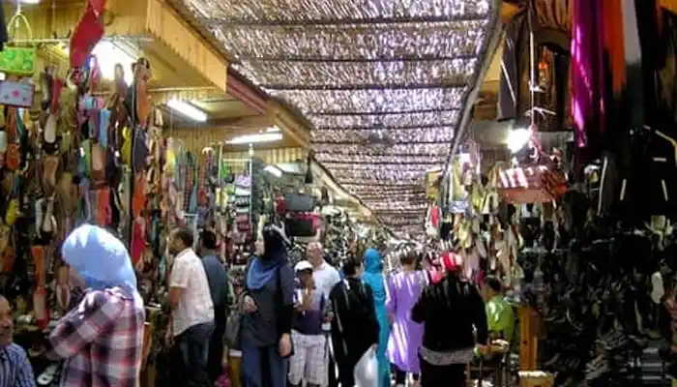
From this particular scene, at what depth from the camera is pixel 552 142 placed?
5.92 meters

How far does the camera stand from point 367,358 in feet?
26.9

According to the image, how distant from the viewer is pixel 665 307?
4277 mm

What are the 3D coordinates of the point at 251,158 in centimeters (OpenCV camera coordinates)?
(-103, -42, 1083)

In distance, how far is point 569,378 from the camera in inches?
216

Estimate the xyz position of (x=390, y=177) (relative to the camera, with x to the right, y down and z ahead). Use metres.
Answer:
(1.02, -0.31, 17.88)

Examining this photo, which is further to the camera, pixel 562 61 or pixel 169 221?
pixel 169 221

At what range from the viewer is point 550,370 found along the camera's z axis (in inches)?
234

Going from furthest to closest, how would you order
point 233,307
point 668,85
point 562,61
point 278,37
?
1. point 233,307
2. point 278,37
3. point 562,61
4. point 668,85

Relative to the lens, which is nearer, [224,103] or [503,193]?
[503,193]

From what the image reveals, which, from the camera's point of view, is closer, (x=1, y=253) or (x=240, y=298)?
(x=1, y=253)

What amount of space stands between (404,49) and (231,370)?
3301 mm

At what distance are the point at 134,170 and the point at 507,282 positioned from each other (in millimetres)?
4450

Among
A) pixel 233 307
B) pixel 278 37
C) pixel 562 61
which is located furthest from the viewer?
pixel 233 307

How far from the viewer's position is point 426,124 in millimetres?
10828

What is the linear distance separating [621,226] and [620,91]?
4.96 feet

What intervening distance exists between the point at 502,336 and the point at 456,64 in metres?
2.82

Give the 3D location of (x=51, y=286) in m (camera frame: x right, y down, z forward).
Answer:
(-1.72, 0.56, 5.44)

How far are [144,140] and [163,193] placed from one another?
1.16m

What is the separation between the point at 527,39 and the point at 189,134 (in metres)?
5.59

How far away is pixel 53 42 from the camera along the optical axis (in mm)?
5590

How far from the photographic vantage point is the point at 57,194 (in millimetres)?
5484

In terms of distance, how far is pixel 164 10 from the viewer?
5.60m
